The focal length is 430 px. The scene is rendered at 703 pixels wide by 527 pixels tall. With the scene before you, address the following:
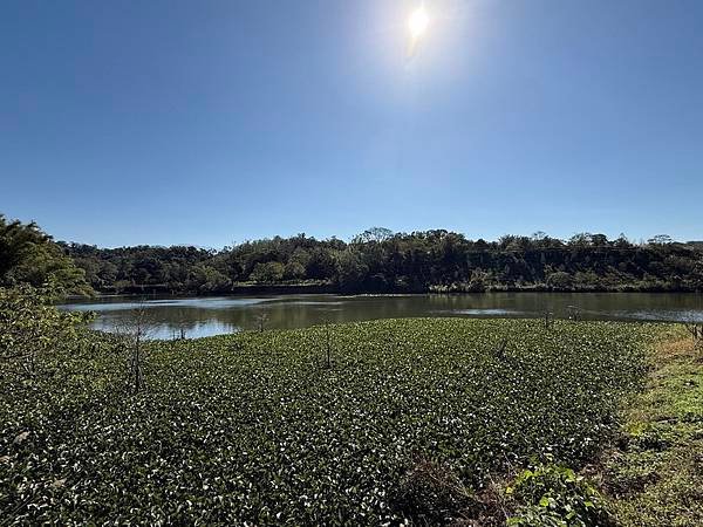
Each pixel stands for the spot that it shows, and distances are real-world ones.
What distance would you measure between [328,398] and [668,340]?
57.1 feet

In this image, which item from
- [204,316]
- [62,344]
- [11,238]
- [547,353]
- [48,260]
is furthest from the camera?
[204,316]

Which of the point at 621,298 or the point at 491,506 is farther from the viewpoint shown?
the point at 621,298

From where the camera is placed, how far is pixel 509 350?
18.4m

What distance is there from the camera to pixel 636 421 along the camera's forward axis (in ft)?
30.2

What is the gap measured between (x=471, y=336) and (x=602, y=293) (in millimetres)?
61042

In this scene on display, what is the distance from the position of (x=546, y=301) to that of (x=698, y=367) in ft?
157

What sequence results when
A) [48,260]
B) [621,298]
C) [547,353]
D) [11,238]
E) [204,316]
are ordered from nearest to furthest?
[547,353]
[11,238]
[48,260]
[204,316]
[621,298]

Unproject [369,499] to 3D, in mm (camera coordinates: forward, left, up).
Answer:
(6570, -277, -3602)

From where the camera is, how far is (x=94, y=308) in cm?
5662

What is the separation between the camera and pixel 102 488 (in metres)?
6.97

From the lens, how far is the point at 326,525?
606 cm

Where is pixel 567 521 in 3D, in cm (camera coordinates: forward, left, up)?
(462, -232, -277)

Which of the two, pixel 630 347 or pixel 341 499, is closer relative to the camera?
pixel 341 499

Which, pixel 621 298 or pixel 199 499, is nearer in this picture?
pixel 199 499

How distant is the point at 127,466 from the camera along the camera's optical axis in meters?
7.79

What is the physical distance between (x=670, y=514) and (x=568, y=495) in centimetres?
120

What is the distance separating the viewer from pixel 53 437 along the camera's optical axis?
367 inches

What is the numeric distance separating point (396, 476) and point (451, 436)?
205 centimetres

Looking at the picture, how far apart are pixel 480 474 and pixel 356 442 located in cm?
239

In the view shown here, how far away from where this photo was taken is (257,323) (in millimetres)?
36500

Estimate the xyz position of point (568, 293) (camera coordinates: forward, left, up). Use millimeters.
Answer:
(74625, -37660, -5177)

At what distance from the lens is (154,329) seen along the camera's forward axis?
33.6m
